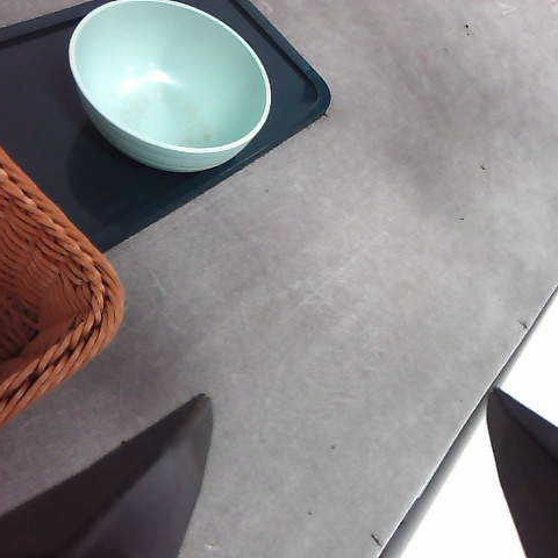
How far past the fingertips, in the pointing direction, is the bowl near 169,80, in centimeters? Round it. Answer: The bowl near 169,80: 31 centimeters.
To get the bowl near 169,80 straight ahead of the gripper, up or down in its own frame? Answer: The gripper should go up.
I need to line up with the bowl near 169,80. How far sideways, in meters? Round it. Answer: My estimate is 0.14 meters to the left.
